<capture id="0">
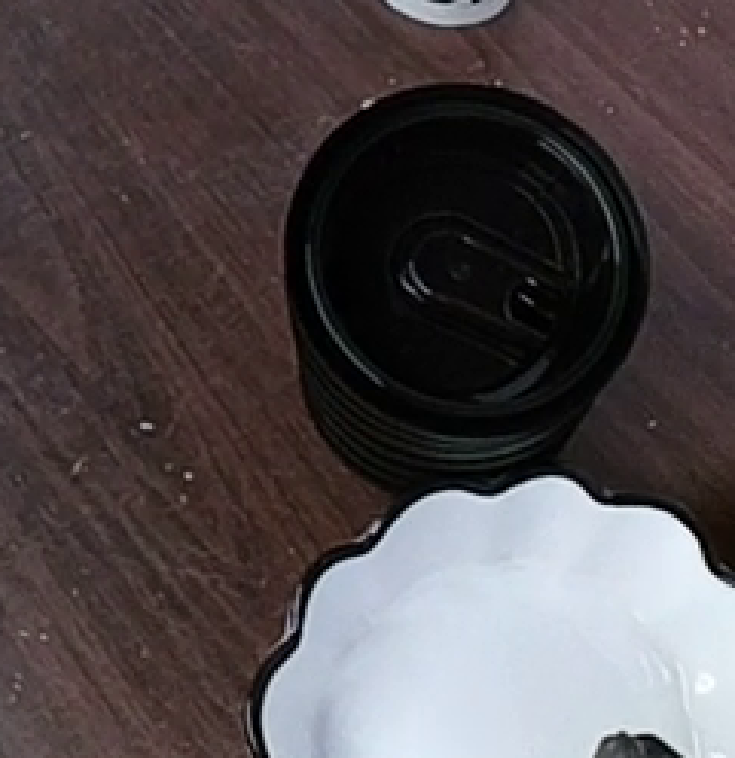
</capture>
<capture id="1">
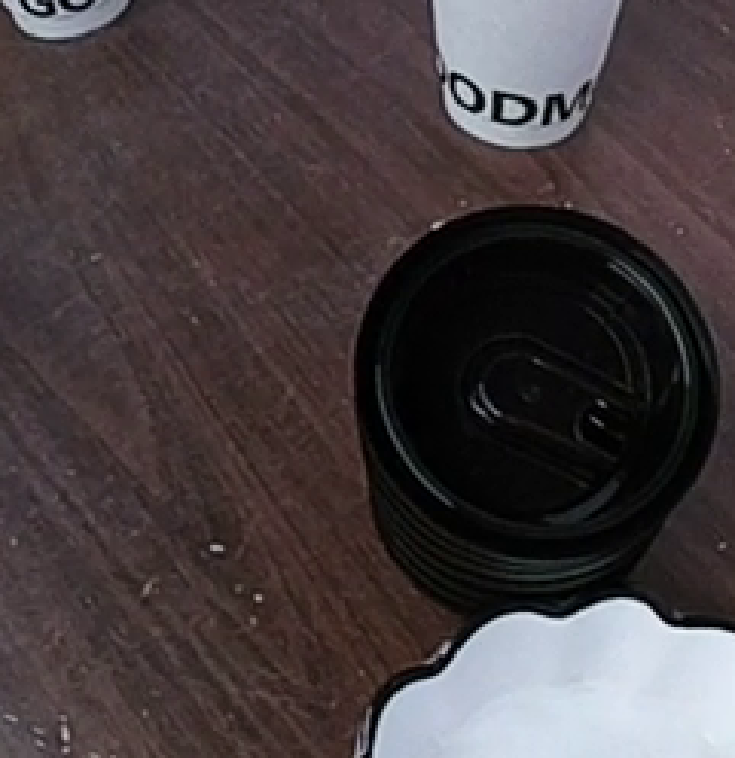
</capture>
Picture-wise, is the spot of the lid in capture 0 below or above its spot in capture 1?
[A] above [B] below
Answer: A
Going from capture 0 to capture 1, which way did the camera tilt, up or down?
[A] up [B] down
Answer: A
